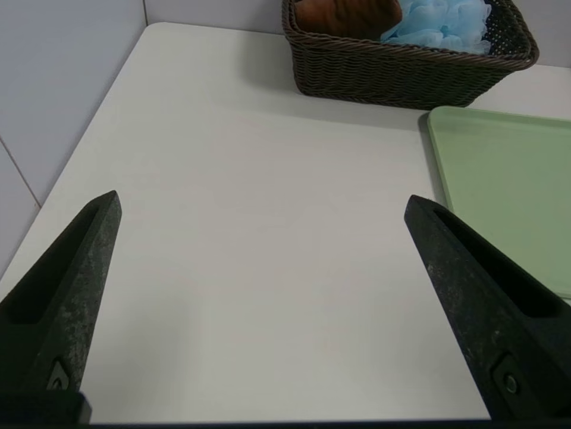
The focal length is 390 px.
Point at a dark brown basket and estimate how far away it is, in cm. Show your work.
Location: (411, 76)
Endpoints: (292, 54), (538, 54)
Apparent size = 538 - 292 = 246 px
True size ≈ 27.6 cm
Distance from the camera = focal length × true size / apparent size = 390 × 27.6 / 246 = 43.8 cm
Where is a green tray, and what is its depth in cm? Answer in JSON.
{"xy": [528, 167], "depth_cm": 45.4}
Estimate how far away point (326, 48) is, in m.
0.435
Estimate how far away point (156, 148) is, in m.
0.459
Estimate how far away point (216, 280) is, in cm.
35.5
